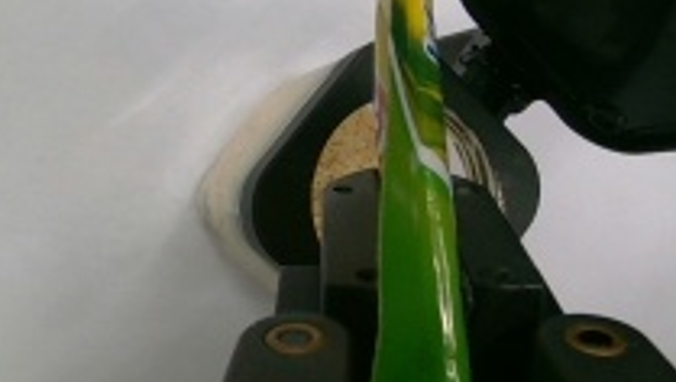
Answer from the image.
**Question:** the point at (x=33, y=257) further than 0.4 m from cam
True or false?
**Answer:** false

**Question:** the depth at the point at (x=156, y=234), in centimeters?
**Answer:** 25.0 cm

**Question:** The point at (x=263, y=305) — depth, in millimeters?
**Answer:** 265 mm

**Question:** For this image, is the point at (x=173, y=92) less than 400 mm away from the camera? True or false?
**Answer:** true

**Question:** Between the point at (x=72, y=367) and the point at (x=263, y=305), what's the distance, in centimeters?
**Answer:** 7.1 cm

